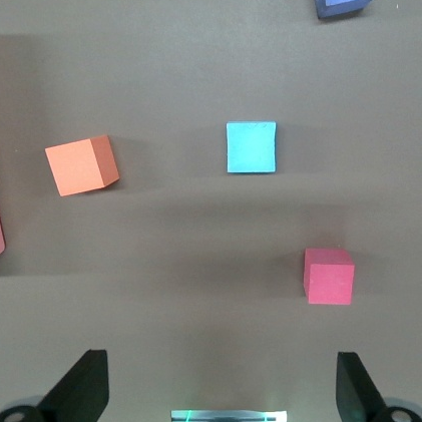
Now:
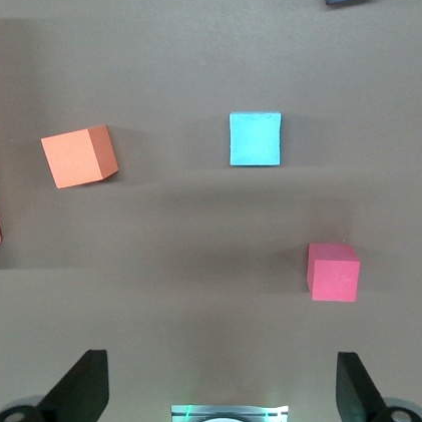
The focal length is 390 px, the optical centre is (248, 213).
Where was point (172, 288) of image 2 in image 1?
[172, 293]
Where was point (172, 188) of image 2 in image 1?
[172, 196]
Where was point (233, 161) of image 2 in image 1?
[230, 169]
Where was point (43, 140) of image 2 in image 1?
[47, 150]
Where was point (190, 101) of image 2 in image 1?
[189, 112]
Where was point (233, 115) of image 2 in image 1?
[229, 125]
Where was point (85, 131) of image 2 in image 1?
[88, 141]
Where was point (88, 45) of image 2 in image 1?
[91, 59]
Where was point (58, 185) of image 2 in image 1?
[61, 194]
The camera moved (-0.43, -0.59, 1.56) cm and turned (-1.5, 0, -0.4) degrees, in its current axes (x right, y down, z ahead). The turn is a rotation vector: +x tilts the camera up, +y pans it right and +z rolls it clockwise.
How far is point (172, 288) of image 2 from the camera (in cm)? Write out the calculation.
Same point in image 1: (172, 293)
Lens distortion: small
Without the rotation = (172, 293) rotated by (1.5, 0, 0.4) degrees = (172, 282)
Disparity in y = 282 - 288 = -6 px, too small to triangulate
Depth by eye: about 57.6 cm
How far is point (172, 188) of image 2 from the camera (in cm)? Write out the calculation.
Same point in image 1: (172, 196)
Lens distortion: small
Without the rotation = (172, 196) rotated by (1.5, 0, 0.4) degrees = (172, 185)
Disparity in y = 185 - 188 = -3 px, too small to triangulate
Depth by eye: about 53.3 cm
